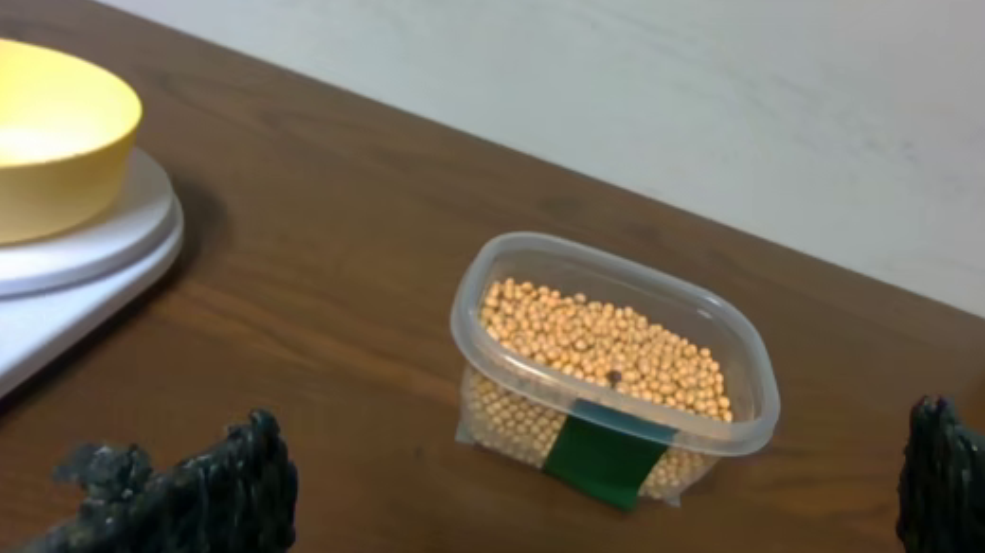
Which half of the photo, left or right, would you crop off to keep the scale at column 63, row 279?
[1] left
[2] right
[2]
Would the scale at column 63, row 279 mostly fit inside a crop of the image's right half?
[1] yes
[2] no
[2]
